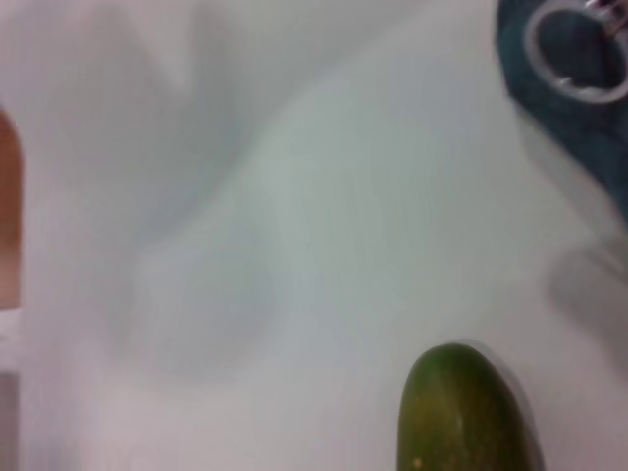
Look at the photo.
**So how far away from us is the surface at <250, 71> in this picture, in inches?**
The depth is 9.9 in.

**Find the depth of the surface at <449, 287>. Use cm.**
That's 21.1 cm.

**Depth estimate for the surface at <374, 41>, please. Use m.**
Roughly 0.247 m from the viewpoint.

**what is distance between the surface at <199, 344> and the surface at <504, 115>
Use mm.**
Somewhere around 143 mm.

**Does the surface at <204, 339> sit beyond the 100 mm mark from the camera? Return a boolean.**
True

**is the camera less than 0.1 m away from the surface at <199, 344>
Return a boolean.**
False

